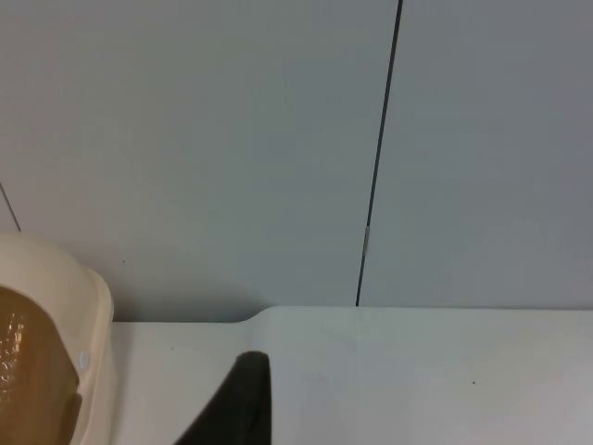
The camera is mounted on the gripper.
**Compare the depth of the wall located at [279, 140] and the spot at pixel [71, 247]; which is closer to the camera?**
wall located at [279, 140]

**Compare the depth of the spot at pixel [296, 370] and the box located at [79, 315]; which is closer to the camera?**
box located at [79, 315]

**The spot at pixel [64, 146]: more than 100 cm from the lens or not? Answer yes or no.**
no

